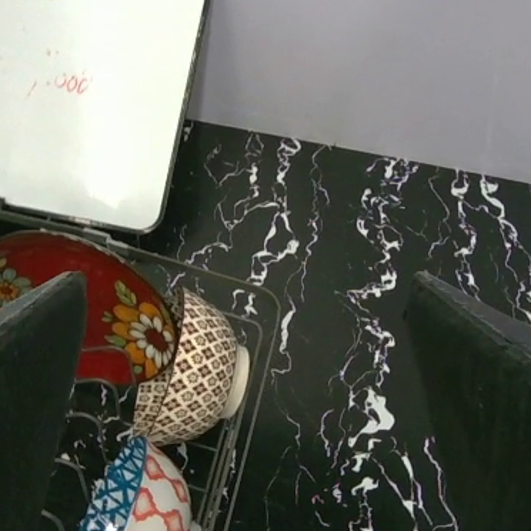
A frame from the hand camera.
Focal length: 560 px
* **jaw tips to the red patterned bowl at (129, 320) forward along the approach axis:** 13.0 centimetres
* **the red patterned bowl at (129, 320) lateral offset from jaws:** left 8.7 centimetres
